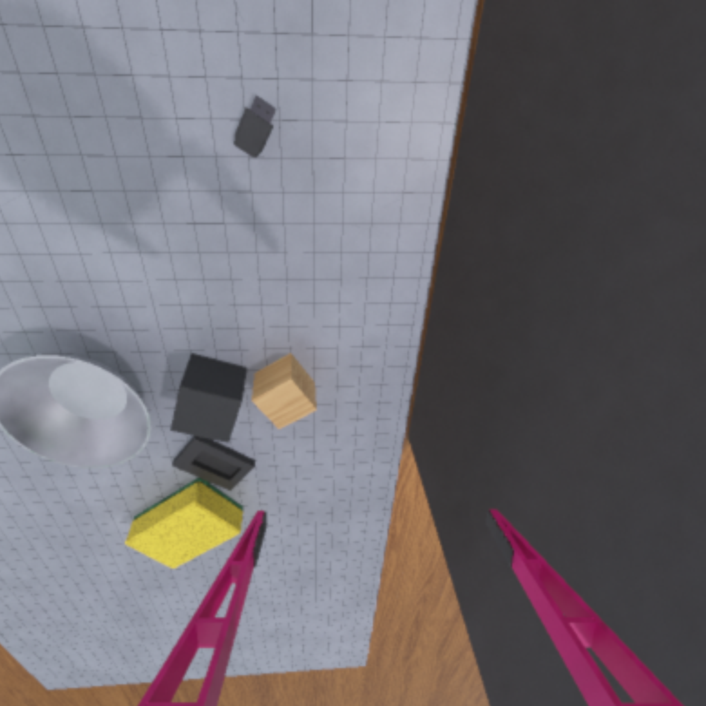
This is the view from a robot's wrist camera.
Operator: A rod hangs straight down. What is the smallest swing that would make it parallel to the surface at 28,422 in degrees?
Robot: 37
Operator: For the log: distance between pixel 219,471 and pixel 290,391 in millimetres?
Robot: 160
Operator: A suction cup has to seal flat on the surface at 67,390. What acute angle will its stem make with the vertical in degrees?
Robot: 0
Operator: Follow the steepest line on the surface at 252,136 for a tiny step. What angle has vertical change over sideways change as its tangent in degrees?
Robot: 1
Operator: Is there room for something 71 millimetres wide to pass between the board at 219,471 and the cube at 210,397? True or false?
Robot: False.
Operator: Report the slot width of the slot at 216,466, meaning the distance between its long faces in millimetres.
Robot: 24
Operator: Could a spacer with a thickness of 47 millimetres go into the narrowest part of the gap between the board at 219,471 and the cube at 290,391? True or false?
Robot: True.
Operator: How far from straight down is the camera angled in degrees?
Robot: 33
